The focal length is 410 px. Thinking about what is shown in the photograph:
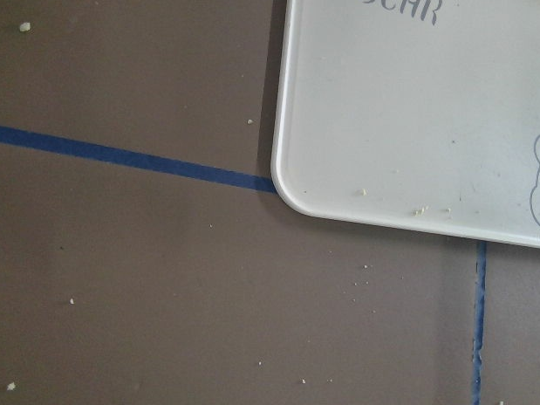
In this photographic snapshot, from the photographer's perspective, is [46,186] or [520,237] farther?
[520,237]

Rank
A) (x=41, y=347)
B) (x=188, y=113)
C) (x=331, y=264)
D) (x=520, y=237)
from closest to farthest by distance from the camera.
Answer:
(x=41, y=347) < (x=188, y=113) < (x=331, y=264) < (x=520, y=237)

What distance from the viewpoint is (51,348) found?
0.755ft

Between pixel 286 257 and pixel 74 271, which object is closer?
pixel 74 271

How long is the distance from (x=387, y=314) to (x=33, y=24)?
1.007 feet

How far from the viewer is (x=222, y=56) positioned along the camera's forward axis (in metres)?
0.284

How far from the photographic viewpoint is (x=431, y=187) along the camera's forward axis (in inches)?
12.93

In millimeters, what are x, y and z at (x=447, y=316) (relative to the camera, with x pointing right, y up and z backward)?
(141, -91, -322)

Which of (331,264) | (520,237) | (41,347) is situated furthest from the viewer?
(520,237)

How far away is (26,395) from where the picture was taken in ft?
0.733

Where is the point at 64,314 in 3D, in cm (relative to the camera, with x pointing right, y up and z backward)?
(-11.9, -6.5, -23.4)

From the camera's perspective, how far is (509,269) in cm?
34.9

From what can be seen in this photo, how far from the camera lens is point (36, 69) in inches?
9.60

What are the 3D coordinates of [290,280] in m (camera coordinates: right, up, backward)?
(0.015, -0.054, -0.282)

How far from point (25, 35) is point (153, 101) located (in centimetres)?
8.2

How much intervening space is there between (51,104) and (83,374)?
160 millimetres

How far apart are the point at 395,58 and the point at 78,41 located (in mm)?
235

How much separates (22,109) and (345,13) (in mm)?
240

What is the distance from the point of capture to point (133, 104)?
260 mm

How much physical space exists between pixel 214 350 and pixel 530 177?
1.037 ft

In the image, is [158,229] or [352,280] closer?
[158,229]

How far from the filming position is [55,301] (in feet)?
0.766

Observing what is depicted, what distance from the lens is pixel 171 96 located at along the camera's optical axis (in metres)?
0.269
